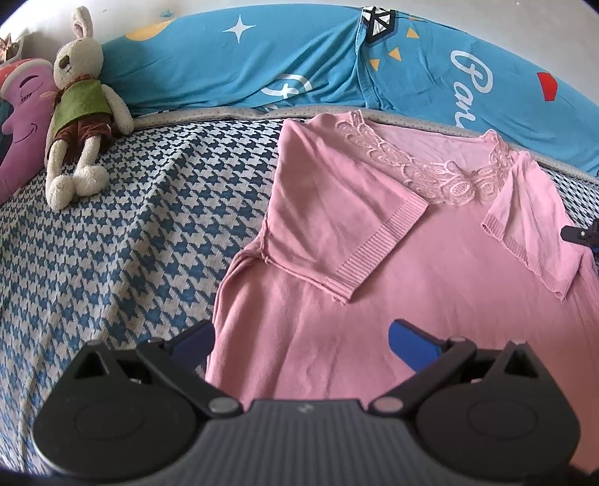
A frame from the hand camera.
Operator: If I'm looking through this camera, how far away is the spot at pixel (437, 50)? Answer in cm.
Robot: 29.3 centimetres.
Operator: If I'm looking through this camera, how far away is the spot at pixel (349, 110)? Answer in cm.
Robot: 34.9 centimetres.
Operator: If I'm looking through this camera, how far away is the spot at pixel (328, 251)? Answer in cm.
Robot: 20.4 centimetres.
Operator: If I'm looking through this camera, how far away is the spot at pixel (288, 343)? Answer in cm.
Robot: 17.0 centimetres.
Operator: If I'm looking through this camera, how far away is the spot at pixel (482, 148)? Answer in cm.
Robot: 31.9 centimetres.
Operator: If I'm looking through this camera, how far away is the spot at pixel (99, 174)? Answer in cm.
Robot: 25.4 centimetres.
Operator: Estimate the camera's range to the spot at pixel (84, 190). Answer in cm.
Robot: 25.1 centimetres.
